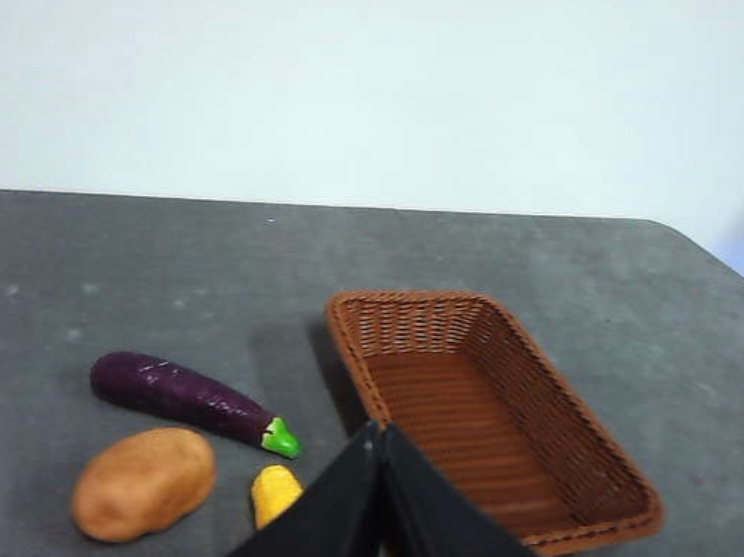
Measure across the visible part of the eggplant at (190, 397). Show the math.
Actual span ≈ 15.5 cm
Edges: (91, 367), (286, 426)
Span in the image = √((286 − 91)² + (426 − 367)²) = 204 px
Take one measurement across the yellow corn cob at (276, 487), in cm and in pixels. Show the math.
Actual span ≈ 3.4 cm
Edges: (253, 507), (292, 474)
Span in the image = √((292 − 253)² + (507 − 474)²) = 51 px
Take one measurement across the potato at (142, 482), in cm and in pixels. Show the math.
Actual span ≈ 6.1 cm
Edges: (125, 438), (160, 529)
Span in the image = √((160 − 125)² + (529 − 438)²) = 97 px
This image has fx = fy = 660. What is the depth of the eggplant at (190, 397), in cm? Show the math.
Distance from the camera = focal length × actual span / span in the image = 660 × 15.5 / 204 = 50.1 cm
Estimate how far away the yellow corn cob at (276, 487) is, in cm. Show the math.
Distance from the camera = focal length × actual span / span in the image = 660 × 3.4 / 51 = 44.0 cm
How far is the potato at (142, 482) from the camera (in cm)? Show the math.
Distance from the camera = focal length × actual span / span in the image = 660 × 6.1 / 97 = 41.5 cm
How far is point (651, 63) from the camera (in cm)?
96.4
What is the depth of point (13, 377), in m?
0.52
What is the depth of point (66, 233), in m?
0.70
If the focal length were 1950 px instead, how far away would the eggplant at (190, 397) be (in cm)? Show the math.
Distance from the camera = focal length × actual span / span in the image = 1950 × 15.5 / 204 = 148.2 cm
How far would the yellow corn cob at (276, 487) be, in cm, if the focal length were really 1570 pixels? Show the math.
Distance from the camera = focal length × actual span / span in the image = 1570 × 3.4 / 51 = 104.7 cm
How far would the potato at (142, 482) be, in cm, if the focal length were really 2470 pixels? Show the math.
Distance from the camera = focal length × actual span / span in the image = 2470 × 6.1 / 97 = 155.3 cm
